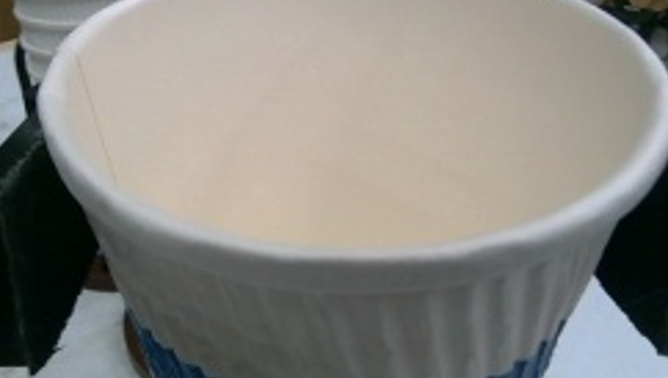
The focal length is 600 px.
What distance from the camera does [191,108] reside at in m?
0.10

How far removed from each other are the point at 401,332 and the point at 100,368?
0.26 meters

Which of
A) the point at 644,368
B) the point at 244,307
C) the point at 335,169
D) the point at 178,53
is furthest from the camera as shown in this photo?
the point at 644,368

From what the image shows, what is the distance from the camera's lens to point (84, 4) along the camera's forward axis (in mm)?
257

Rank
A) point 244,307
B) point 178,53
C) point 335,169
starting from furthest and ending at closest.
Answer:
point 335,169 > point 178,53 > point 244,307

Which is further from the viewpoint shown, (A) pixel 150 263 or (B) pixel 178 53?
(B) pixel 178 53

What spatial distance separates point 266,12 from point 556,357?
25.6 cm

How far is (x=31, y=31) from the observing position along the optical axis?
0.876 ft

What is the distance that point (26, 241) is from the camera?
0.07 metres

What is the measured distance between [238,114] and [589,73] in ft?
0.18

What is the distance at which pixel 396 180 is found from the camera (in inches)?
4.47

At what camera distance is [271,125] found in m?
0.11

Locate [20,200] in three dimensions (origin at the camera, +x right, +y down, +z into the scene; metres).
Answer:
(-0.039, 0.001, 0.072)

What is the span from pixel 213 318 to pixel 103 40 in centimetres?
4.7

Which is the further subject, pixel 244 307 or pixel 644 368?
pixel 644 368

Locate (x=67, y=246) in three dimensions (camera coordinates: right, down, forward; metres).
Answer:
(-0.039, 0.009, 0.086)

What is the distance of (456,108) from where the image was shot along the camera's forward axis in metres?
0.10

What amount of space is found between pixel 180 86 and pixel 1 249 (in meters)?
0.04

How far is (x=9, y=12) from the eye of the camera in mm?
1781

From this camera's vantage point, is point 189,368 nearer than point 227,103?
Yes

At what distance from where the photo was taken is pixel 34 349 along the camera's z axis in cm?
8.1

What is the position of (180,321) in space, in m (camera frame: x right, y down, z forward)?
(-0.016, 0.013, 0.061)

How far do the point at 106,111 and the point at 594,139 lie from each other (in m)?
0.07
